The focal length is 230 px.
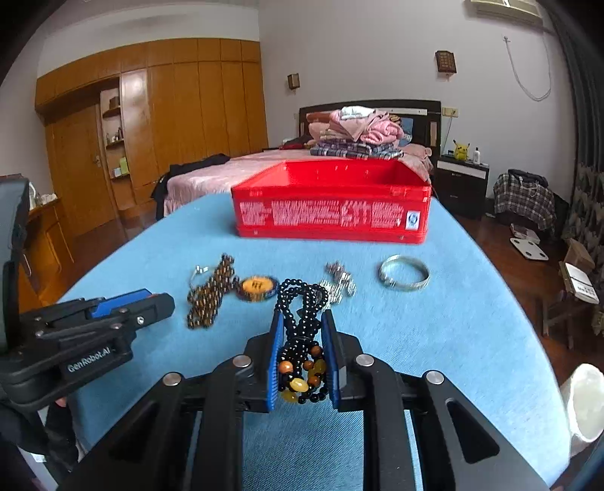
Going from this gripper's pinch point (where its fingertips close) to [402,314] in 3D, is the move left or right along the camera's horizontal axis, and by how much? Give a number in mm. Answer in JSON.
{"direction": "right", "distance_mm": 74}

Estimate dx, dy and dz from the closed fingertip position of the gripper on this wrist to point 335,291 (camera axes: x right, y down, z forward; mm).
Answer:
(24, -10, 50)

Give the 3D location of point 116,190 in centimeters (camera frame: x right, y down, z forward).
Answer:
(-252.4, -91.0, 229.4)

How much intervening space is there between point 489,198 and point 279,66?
334.8 centimetres

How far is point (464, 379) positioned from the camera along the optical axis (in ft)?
0.33

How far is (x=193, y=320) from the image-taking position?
0.17 m

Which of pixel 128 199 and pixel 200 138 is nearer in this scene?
pixel 128 199

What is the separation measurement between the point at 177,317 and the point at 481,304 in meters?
0.26

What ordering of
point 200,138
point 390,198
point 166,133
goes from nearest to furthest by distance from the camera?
point 390,198
point 166,133
point 200,138

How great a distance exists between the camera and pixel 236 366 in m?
0.07

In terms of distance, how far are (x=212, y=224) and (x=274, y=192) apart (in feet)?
0.51

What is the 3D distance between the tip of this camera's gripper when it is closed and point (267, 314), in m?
0.05

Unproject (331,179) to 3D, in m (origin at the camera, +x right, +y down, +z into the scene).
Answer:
(0.058, -0.157, 0.446)

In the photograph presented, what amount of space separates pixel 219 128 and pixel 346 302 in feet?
11.72

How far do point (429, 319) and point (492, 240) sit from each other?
1.67m

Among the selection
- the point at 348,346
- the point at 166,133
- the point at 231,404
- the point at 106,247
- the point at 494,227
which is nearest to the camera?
the point at 231,404

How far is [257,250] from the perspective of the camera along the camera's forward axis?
10.45 inches

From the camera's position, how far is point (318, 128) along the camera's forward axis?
5.602 ft

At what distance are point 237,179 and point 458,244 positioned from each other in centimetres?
87.4

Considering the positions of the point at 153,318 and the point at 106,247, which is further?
the point at 106,247

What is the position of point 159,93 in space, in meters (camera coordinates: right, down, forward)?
(-1.867, -2.147, 2.033)

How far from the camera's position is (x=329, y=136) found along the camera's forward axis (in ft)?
4.66

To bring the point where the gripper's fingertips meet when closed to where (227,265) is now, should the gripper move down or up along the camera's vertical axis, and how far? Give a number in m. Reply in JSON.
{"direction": "up", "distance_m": 0.029}

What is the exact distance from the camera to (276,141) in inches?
135.28

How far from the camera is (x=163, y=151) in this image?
2.44m

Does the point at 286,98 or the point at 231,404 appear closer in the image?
the point at 231,404

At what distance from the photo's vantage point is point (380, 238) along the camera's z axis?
25.3 centimetres
